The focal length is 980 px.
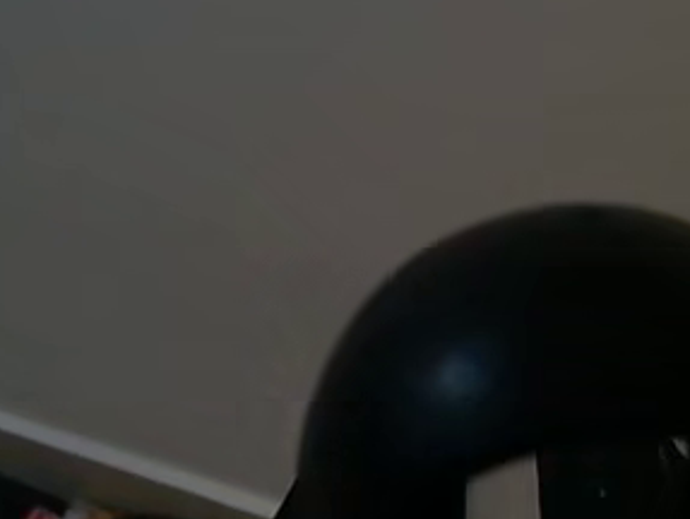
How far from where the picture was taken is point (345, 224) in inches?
19.37

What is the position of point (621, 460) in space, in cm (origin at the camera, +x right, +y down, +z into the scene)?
(2.1, 1.5, 7.3)

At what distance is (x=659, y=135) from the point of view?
388 mm

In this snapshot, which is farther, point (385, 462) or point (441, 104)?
point (441, 104)

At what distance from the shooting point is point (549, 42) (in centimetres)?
37.9

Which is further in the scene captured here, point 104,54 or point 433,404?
point 104,54

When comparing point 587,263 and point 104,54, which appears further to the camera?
point 104,54

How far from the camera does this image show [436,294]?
54 millimetres

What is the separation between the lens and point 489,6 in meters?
0.379

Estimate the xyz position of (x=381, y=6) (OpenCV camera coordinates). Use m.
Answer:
(0.015, -0.105, 0.399)

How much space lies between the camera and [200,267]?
1.843 feet

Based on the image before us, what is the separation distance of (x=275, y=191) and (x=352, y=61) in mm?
97

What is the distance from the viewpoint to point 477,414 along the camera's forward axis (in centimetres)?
5.3

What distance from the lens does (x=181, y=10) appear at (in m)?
0.442

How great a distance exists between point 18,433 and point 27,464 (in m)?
0.037

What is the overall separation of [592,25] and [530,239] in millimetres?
335

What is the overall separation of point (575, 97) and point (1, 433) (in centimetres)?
57.9
